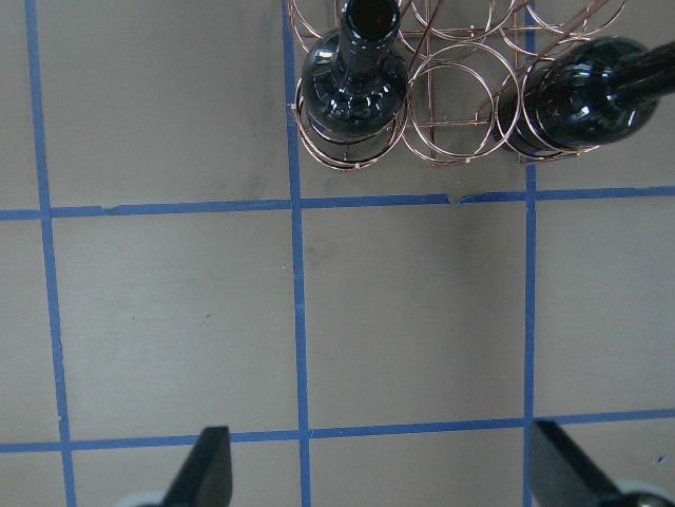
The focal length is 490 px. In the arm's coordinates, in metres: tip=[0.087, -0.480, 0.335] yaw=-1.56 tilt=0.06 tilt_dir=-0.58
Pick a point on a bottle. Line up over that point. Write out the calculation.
Bottle: at (354, 78)
Where the gripper would land: (342, 296)
Gap right in the image ≈ 0.003 m
Gap up in the image ≈ 0.156 m
Image right, in the arm's axes = (cos(yaw), sin(yaw)) = (cos(-1.56), sin(-1.56)) = (0.011, -1.000)
Image up, in the arm's axes = (-sin(yaw), cos(yaw)) = (1.000, 0.011)
Move = gap right × image right + gap up × image up = 0.003 × (0.011, -1.000) + 0.156 × (1.000, 0.011) = (0.156, -0.001) m
Target = tip + move = (0.087, -0.480) + (0.156, -0.001) = (0.243, -0.481) m
Distance to move = √(0.156² + (-0.001)²) = 0.156 m
Lined up to begin with (within 0.02 m)? 0.156 ≥ 0.02, so no
